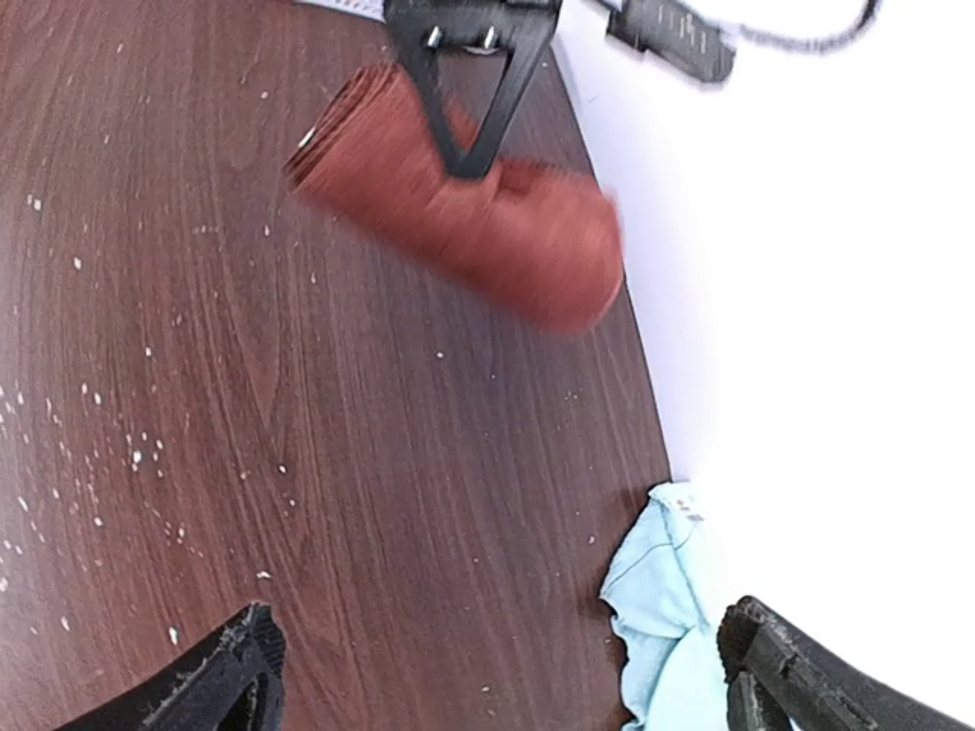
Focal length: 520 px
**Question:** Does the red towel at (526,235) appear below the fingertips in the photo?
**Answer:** no

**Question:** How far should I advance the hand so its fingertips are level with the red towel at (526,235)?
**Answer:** 14.8 cm

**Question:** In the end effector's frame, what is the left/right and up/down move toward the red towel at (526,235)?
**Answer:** 1.1 cm to the right; 5.2 cm up

